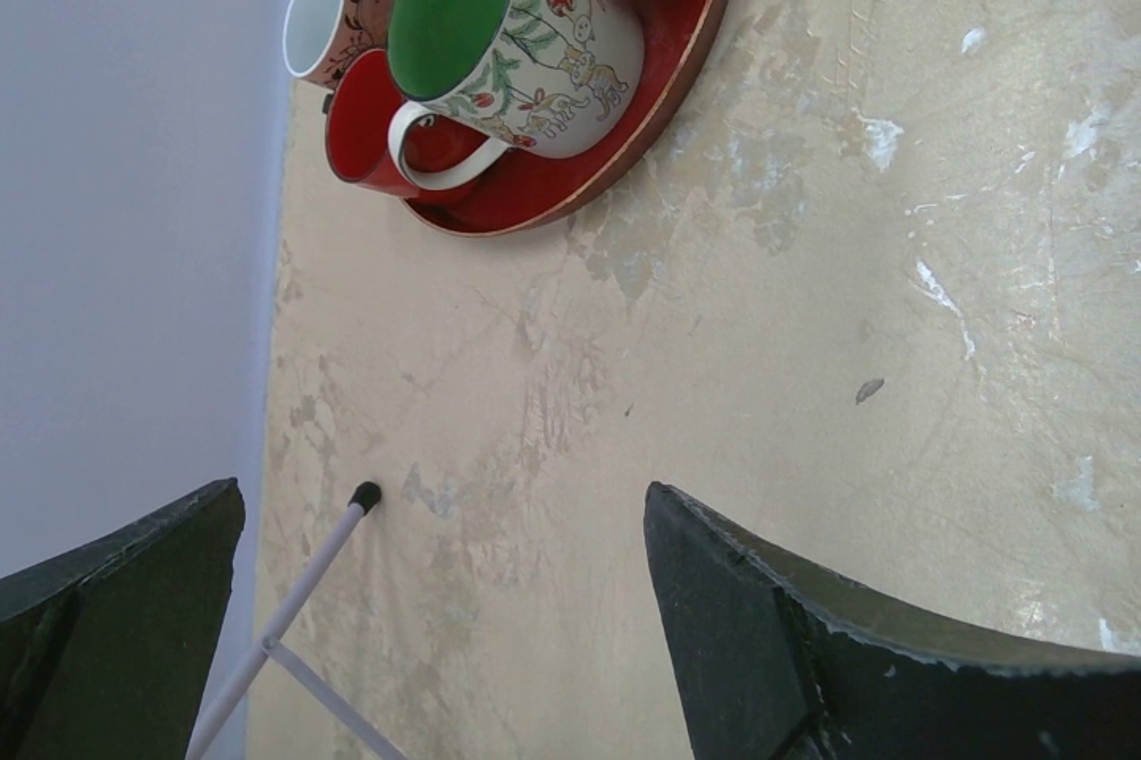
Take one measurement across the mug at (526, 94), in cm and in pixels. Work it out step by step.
Real size: about 13.0 cm
Edge pixels: (404, 94), (633, 94)
Size in the image = 633 - 404 = 229 px
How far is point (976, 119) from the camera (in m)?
0.276
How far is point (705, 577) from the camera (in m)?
0.108
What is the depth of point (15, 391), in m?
0.584
